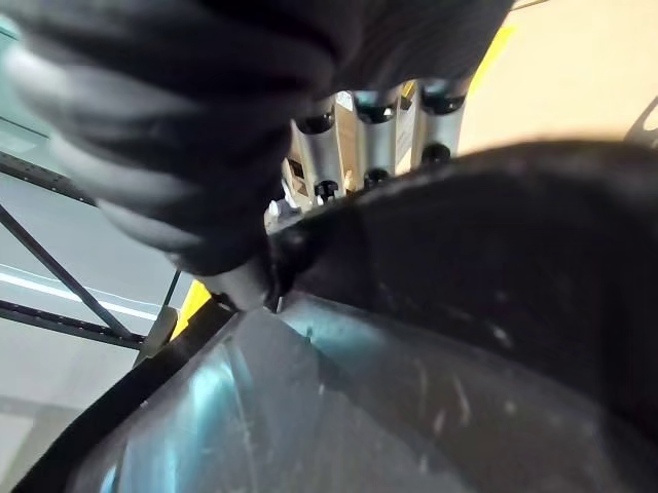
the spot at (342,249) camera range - 3.7 inches
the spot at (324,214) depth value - 3.7 inches
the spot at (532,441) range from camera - 2.4 inches
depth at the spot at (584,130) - 10.2 inches
